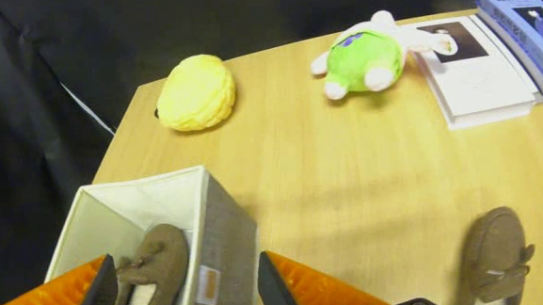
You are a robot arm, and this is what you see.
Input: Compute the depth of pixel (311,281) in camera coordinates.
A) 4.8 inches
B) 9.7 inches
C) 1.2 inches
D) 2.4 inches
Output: A) 4.8 inches
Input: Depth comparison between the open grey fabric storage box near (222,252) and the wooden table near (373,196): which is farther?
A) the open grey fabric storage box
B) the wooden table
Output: B) the wooden table
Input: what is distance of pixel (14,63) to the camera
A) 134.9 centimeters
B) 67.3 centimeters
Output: B) 67.3 centimeters
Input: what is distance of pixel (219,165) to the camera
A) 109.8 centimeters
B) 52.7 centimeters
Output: B) 52.7 centimeters
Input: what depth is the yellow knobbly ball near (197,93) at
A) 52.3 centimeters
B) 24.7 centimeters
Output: A) 52.3 centimeters
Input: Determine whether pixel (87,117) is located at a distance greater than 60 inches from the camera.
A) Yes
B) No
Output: B) No
